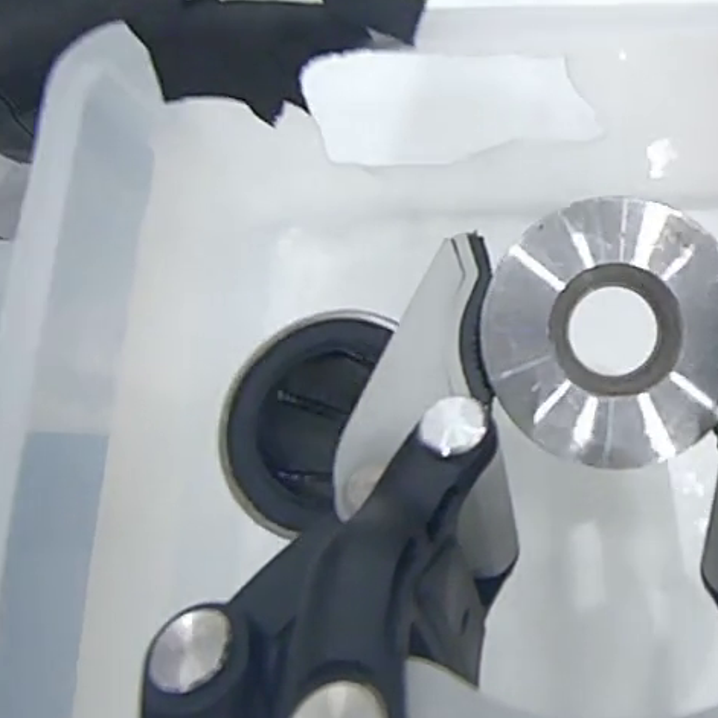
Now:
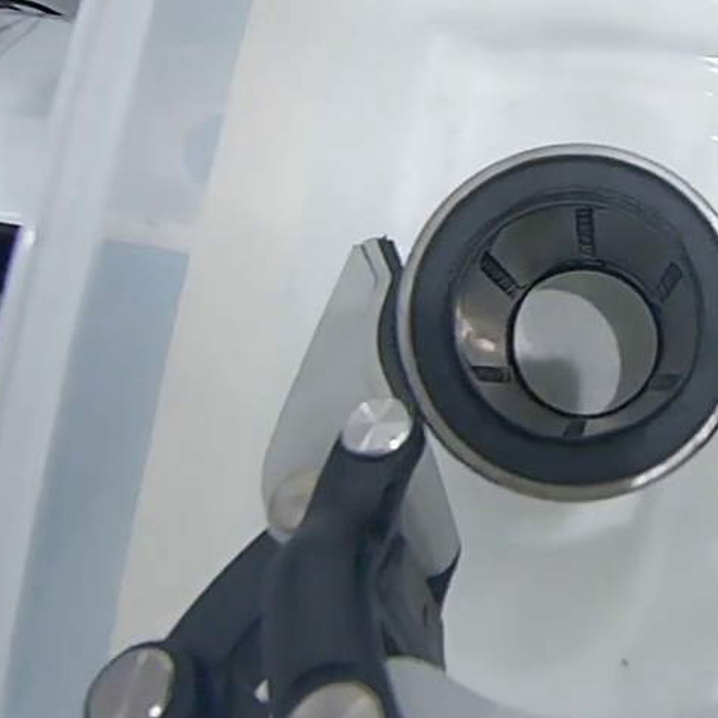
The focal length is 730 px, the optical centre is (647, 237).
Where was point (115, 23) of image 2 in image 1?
[31, 287]
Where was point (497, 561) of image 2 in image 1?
hidden
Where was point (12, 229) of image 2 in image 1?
out of view
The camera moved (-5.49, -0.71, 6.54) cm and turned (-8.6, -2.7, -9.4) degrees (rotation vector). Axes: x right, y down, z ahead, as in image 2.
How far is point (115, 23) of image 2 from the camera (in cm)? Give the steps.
Match in image 1: (31, 287)
Lens distortion: too large to triangulate
Estimated depth ≈ 8.2 cm
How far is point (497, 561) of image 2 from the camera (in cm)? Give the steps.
Match in image 1: hidden, so can't triangulate
Estimated depth ≈ 16.2 cm
